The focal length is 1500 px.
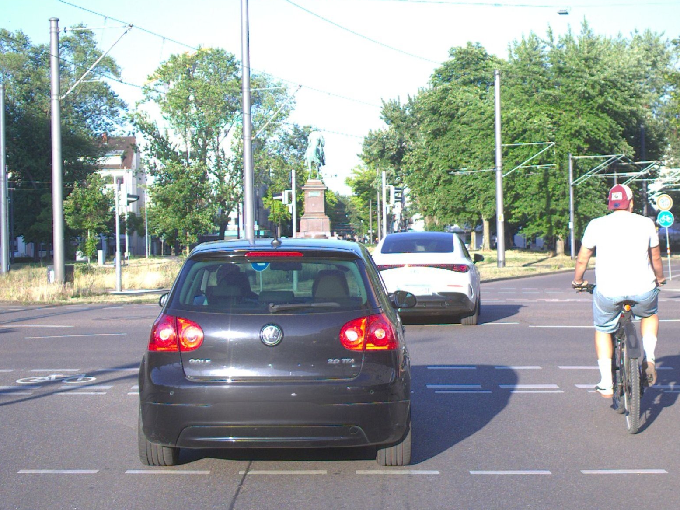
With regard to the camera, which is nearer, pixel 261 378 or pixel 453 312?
pixel 261 378

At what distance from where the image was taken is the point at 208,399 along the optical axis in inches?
343

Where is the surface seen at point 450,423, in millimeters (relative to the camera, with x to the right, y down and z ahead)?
(860, 1303, 11676)

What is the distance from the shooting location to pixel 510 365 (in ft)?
53.7

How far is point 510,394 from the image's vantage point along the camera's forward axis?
1359cm

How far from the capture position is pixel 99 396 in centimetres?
1354

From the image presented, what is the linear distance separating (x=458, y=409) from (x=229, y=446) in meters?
4.36

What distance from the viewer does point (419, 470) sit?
920cm

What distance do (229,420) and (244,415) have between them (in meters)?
0.16

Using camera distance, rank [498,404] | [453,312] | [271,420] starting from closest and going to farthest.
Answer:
[271,420], [498,404], [453,312]

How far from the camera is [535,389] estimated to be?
14015 mm

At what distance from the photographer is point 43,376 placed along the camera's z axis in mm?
15403

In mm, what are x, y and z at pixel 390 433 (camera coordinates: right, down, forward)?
(296, 1036, 8775)

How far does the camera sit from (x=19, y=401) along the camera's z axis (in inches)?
525

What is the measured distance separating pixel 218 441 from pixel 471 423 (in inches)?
140

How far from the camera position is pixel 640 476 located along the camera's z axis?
366 inches

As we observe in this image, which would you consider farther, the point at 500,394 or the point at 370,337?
the point at 500,394

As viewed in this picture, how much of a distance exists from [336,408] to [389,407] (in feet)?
1.03

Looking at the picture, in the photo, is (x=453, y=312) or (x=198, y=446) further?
(x=453, y=312)

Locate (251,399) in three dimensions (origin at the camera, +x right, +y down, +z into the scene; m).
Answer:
(-0.52, 0.83, 8.73)

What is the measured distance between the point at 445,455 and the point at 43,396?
483cm

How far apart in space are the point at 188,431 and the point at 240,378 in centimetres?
43

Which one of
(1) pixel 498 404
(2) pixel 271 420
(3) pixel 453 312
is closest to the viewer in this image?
(2) pixel 271 420
